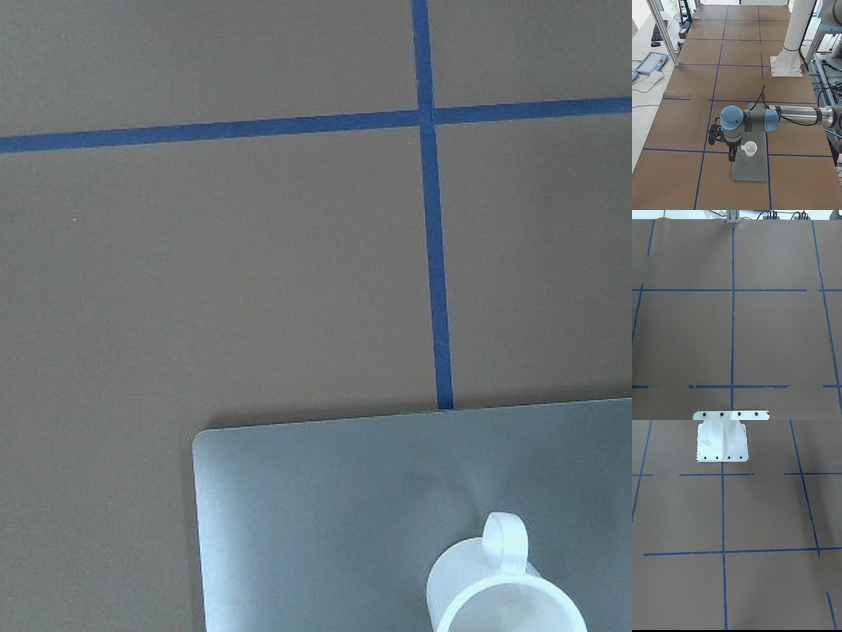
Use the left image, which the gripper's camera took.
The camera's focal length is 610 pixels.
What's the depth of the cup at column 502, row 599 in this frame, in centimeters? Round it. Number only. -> 35
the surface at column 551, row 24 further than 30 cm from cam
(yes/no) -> Yes.
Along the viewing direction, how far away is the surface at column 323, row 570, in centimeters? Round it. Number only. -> 37
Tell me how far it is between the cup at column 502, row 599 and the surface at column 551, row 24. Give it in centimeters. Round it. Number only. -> 35
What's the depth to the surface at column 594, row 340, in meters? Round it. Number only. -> 0.37
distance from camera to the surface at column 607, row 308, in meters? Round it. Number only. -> 0.37
